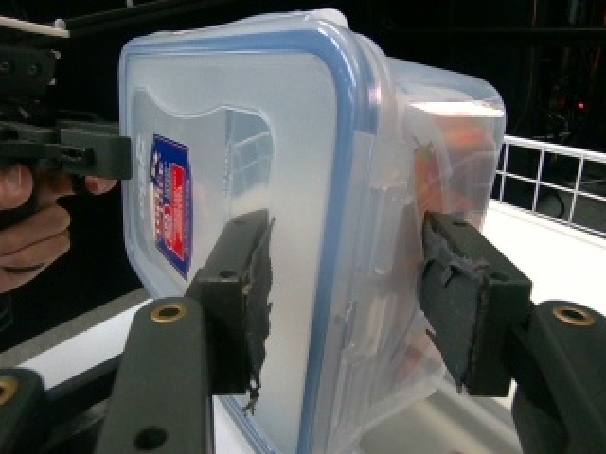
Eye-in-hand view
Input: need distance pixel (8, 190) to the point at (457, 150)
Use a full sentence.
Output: The vector from pixel (8, 190) to the point at (457, 150) has a length of 0.246 meters.
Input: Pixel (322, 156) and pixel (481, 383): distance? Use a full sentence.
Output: Taking depth into account, pixel (322, 156) and pixel (481, 383) are 0.055 meters apart.
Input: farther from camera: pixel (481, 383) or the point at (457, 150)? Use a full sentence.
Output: Comparing the point at (457, 150) and pixel (481, 383), the more distant object is the point at (457, 150).
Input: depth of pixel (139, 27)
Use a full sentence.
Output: From the lens, pixel (139, 27) is about 1.037 meters away.
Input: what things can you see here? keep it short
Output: a plastic container, gripper jaws, a hand and a white wire rack
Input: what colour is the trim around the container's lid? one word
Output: blue
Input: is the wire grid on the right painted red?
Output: no, it's white
